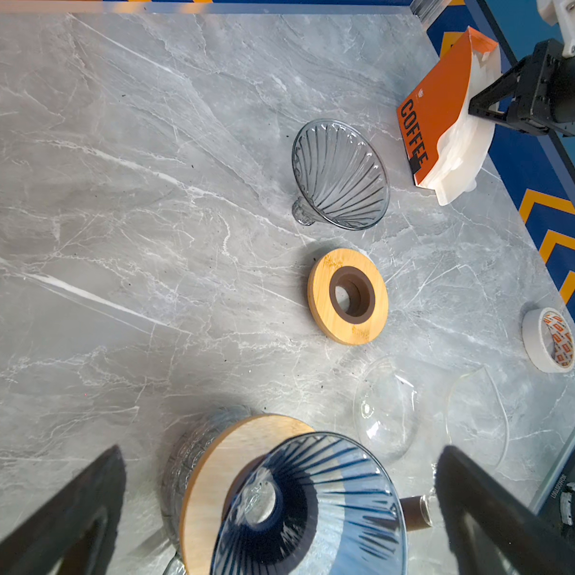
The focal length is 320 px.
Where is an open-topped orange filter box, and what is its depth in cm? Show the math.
Pixel: (432, 113)
Endpoints: (407, 98), (494, 130)
Size in pixels = sqrt((494 - 407)^2 + (130 - 98)^2) = 93 px
Real size ≈ 12.7 cm
Distance from the camera = focal length * real size / size in pixels = 320 * 12.7 / 93 = 43.7 cm
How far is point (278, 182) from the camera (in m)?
0.376
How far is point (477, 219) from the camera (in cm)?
52.6
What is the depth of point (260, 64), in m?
0.410
